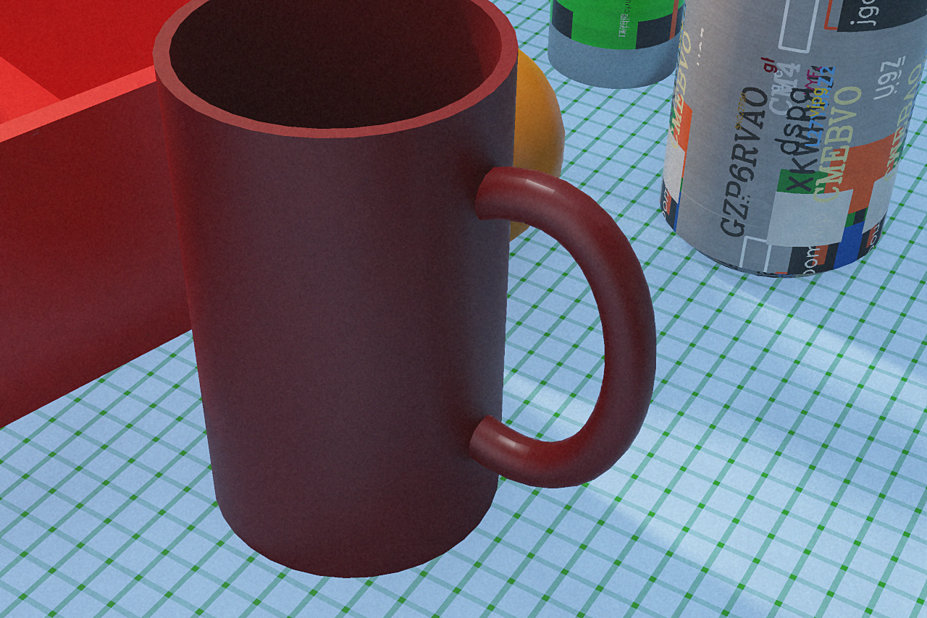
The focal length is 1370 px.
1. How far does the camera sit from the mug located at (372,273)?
Relative to the camera, the mug located at (372,273) sits at a depth of 24.8 centimetres.
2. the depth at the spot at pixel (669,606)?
From the viewpoint of this photo, the spot at pixel (669,606) is 29.5 centimetres away.
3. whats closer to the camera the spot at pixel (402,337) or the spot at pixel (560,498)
Of the spot at pixel (560,498) and the spot at pixel (402,337), the one nearer the lens is the spot at pixel (402,337).
